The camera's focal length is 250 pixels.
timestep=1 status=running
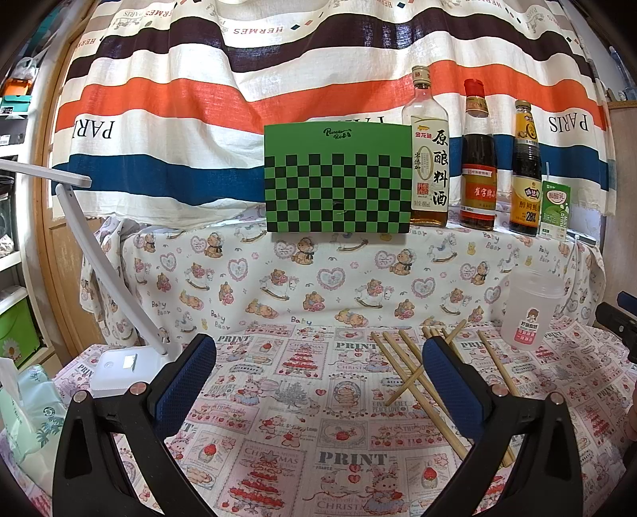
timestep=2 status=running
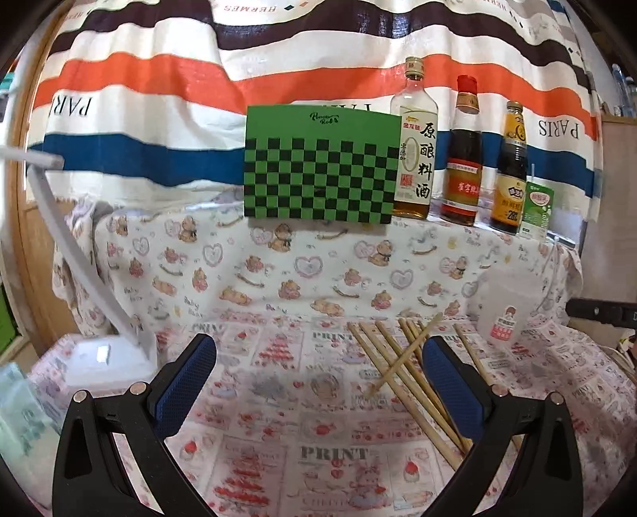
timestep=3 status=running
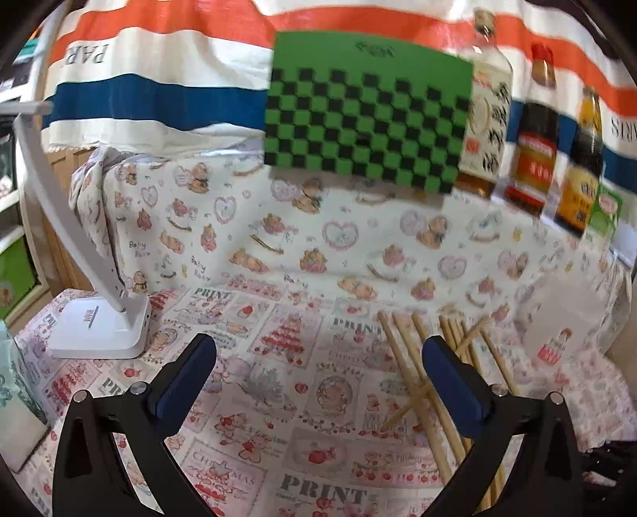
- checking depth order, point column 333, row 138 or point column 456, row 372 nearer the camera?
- point column 456, row 372
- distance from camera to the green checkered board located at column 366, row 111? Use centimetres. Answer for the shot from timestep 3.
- 16.6 cm
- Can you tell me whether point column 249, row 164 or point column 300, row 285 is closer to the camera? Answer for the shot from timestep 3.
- point column 249, row 164
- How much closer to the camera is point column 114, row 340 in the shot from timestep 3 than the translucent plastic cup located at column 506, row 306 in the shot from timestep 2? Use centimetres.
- 9.8 cm
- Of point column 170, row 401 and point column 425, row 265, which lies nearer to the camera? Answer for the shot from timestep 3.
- point column 170, row 401
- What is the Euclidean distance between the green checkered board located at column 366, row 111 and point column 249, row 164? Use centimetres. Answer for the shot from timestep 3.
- 12.8 cm
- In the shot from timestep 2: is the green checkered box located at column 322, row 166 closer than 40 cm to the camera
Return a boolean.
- true
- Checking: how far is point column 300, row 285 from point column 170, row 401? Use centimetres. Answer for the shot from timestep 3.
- 22.8 cm
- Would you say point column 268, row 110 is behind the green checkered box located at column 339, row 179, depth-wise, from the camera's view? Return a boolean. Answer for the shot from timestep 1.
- true
